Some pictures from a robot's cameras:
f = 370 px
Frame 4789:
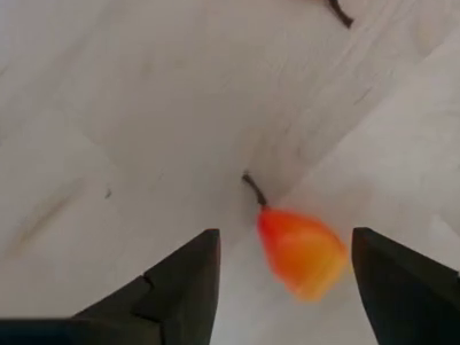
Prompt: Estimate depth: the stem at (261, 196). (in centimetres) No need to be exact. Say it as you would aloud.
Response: fifteen centimetres

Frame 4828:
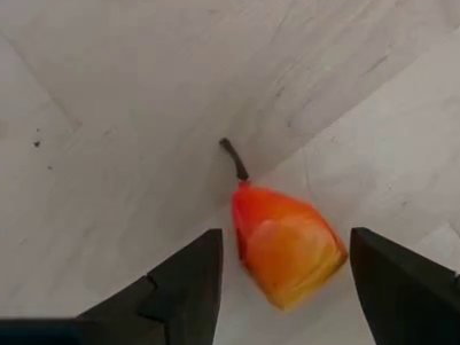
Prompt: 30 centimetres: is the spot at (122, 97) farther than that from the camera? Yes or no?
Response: no

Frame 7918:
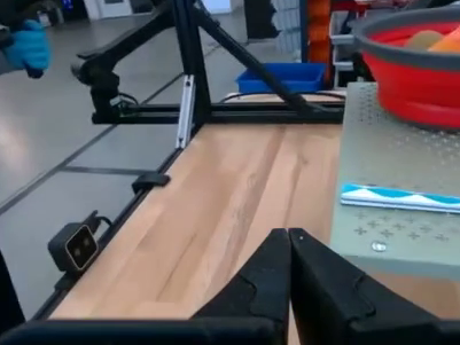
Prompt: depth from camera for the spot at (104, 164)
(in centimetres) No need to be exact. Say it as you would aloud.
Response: two hundred fifty-five centimetres

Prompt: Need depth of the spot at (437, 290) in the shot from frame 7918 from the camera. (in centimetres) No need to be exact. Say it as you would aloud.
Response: thirty-six centimetres

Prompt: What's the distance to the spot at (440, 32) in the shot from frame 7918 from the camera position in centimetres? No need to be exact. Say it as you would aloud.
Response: forty-one centimetres

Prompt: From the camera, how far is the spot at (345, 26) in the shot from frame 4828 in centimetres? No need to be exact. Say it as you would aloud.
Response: twelve centimetres

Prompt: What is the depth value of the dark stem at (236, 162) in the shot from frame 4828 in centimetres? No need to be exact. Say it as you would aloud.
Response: twelve centimetres

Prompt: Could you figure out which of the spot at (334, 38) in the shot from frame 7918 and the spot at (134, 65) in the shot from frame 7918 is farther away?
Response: the spot at (134, 65) in the shot from frame 7918

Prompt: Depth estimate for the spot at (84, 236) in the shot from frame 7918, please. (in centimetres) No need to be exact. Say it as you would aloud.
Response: forty-six centimetres

